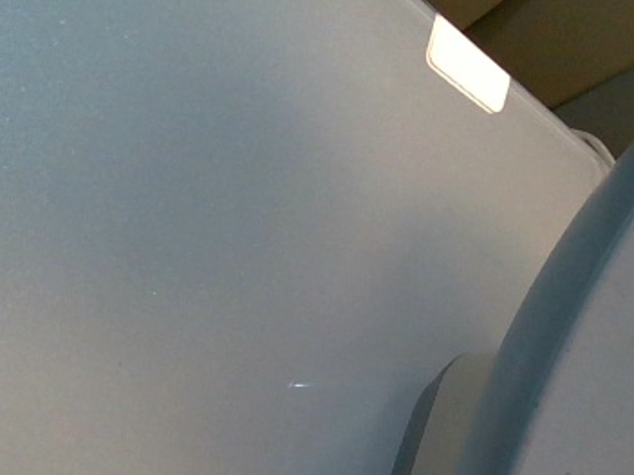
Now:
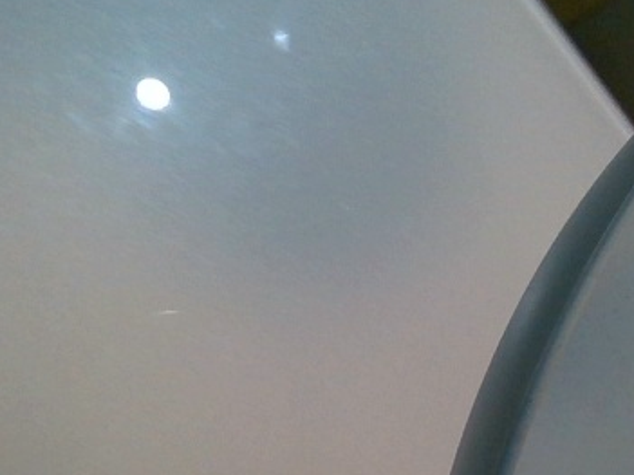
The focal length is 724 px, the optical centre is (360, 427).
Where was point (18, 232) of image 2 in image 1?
out of view
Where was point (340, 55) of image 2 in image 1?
out of view
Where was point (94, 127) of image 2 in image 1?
out of view
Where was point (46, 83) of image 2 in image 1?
out of view
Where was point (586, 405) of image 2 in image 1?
moved
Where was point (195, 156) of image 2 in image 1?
out of view
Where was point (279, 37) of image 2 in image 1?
out of view
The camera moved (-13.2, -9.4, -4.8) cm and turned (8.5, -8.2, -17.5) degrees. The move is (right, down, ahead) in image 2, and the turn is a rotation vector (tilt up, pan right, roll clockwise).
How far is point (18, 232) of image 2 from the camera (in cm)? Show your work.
Match in image 1: out of view, so can't triangulate
Depth ≈ 32.6 cm
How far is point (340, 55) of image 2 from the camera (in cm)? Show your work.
Match in image 1: out of view, so can't triangulate
Depth ≈ 39.8 cm
